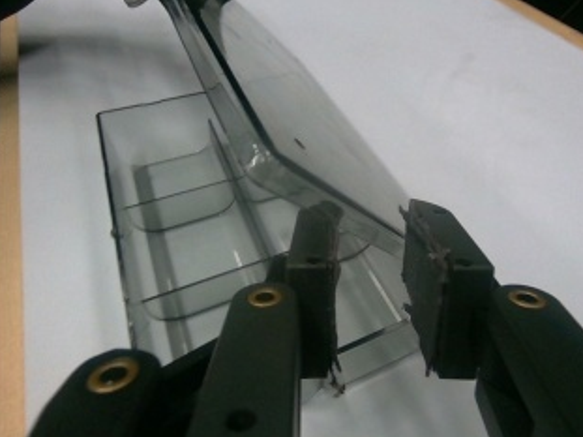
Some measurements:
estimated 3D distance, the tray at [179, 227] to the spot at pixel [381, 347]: 5.3in
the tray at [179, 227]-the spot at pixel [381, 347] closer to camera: the spot at pixel [381, 347]
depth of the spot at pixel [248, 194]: 10.1in
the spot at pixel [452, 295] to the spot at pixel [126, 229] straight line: 7.5in
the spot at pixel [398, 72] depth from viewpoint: 13.9in
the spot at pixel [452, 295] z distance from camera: 3.0in
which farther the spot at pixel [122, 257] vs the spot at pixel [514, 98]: the spot at pixel [514, 98]
